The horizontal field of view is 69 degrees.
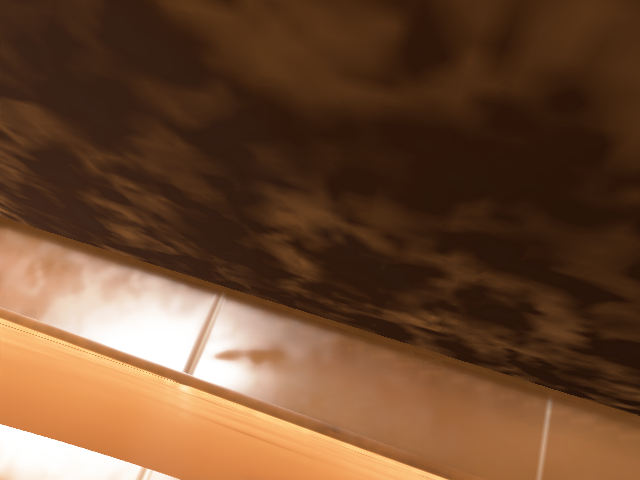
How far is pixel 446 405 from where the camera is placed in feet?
1.283

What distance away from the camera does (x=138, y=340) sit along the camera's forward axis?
43.2 centimetres

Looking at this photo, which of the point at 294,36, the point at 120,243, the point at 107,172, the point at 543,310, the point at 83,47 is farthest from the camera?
the point at 120,243

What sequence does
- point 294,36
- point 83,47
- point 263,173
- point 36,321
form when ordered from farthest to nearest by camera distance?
point 36,321
point 263,173
point 83,47
point 294,36

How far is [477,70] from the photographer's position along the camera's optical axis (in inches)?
3.96

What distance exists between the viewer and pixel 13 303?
1.493ft

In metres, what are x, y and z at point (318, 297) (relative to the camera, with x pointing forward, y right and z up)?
(0.318, -0.001, -0.039)

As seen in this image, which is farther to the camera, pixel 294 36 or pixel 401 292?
pixel 401 292

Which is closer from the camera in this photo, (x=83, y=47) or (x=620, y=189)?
(x=620, y=189)

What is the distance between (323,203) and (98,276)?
35.6 cm

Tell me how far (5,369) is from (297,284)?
0.274 metres

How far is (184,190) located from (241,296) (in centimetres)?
23.5

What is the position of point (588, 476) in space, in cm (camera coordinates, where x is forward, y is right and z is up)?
(36.3, 20.9, -18.4)

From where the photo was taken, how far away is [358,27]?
0.330 feet

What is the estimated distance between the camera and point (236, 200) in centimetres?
21.0

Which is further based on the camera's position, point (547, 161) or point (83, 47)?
point (83, 47)

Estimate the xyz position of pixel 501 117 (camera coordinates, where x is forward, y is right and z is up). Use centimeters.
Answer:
(11.1, 4.3, 2.9)

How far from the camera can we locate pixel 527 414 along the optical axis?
1.260ft

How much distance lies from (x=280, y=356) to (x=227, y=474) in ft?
1.334

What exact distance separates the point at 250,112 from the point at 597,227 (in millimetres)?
110

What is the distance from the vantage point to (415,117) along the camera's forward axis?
121 millimetres

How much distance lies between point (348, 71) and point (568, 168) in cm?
6.1

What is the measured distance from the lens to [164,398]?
70 millimetres
